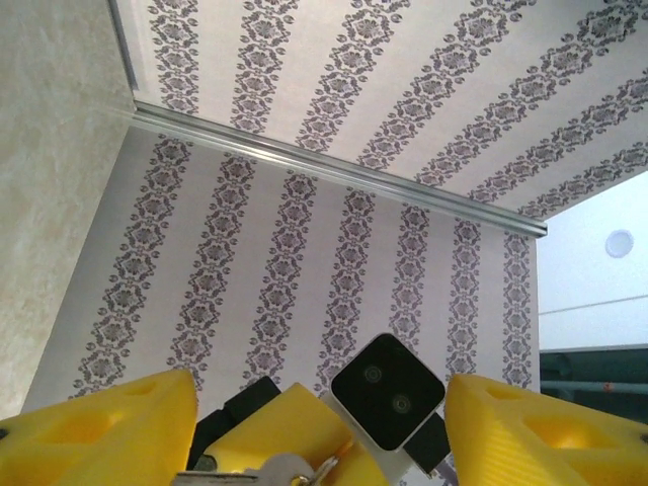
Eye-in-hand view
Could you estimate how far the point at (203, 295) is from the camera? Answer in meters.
0.739 meters.

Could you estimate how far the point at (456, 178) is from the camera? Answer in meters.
0.856 meters.

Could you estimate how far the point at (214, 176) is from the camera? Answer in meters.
0.808 meters.

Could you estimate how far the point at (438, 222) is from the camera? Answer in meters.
0.916 meters.

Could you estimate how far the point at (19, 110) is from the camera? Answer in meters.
0.388 meters.

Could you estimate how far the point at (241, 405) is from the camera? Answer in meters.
0.170 meters.

